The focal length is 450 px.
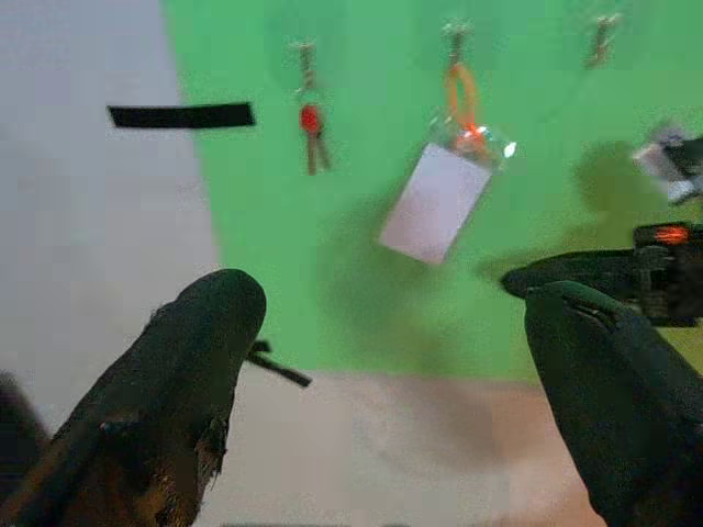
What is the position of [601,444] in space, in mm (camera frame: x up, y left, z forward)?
(-28, -39, 71)

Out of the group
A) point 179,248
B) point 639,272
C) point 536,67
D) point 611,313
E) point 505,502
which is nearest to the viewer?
point 611,313

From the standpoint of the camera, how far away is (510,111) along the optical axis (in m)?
0.301

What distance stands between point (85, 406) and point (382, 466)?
0.522m

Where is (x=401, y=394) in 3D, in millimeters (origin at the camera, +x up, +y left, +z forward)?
(-132, -48, 462)

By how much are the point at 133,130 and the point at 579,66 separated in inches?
12.52

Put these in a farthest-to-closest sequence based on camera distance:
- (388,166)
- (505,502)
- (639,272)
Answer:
(505,502)
(388,166)
(639,272)

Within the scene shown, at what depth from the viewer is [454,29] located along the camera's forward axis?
0.280 meters

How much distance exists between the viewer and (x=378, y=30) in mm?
285

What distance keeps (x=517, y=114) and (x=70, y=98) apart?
32.5cm

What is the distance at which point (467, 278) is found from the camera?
0.374 metres

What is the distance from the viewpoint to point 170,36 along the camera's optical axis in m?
0.301

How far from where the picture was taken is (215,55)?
30.4 centimetres

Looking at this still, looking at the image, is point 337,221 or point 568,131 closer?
point 568,131

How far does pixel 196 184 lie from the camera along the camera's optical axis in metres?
0.360

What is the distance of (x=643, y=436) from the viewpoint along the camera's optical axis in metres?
0.064

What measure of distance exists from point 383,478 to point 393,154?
0.401 metres

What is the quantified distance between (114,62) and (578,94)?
318 mm

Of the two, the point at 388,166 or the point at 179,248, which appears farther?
the point at 179,248

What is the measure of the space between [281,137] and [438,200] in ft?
0.404

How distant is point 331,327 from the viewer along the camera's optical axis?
1.385 ft

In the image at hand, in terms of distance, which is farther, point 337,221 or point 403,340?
point 403,340

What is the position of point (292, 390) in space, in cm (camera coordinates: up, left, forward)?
(-13.1, 6.6, 47.7)
